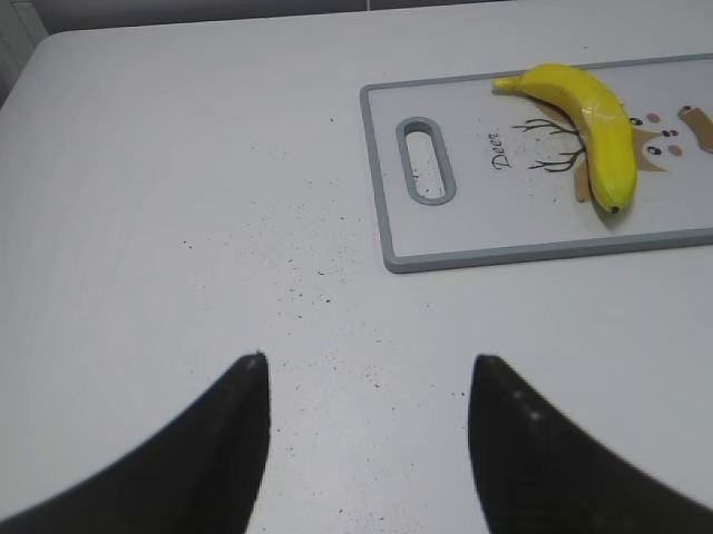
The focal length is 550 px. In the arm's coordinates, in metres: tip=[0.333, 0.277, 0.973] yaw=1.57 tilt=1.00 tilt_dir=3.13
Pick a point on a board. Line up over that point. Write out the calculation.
Board: at (534, 249)
Going straight down, the gripper lands: below the picture
Gap right in the picture ≈ 0.129 m
Gap up in the picture ≈ 0.198 m
Picture right, in the arm's axes = (cos(yaw), sin(yaw)) = (cos(1.57), sin(1.57)) = (0.001, 1.000)
Picture up, in the arm's axes = (-sin(yaw), cos(yaw)) = (-1.000, 0.001)
Move = gap right * picture right + gap up * picture up = 0.129 * (0.001, 1.000) + 0.198 * (-1.000, 0.001) = (-0.198, 0.129) m
Target = tip + move = (0.333, 0.277) + (-0.198, 0.129) = (0.135, 0.406) m
Distance to move = sqrt((-0.198)^2 + 0.129^2) = 0.236 m
Lined up before moving (within 0.02 m)? 0.236 >= 0.02, so no
